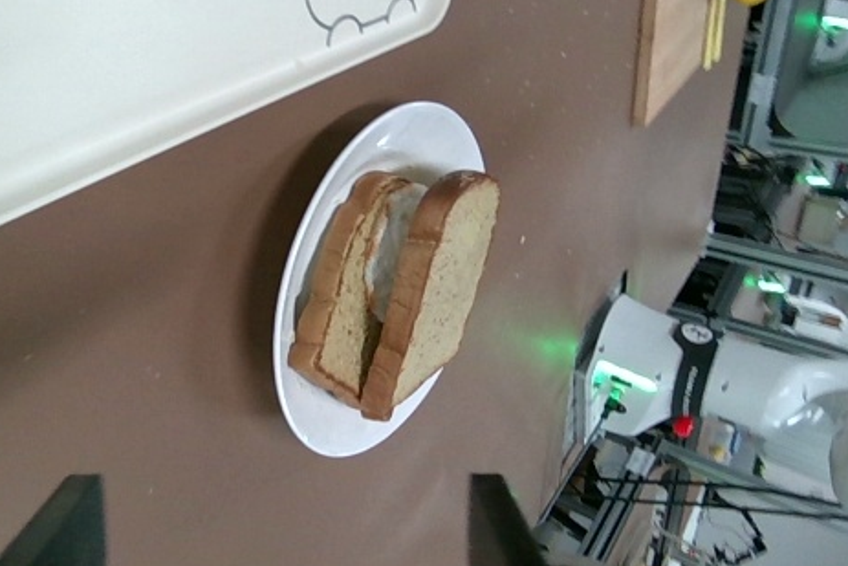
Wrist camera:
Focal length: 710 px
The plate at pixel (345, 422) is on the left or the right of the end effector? right
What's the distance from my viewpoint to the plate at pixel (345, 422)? 446 mm
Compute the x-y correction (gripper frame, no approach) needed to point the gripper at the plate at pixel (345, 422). right: 18 mm, down: 84 mm
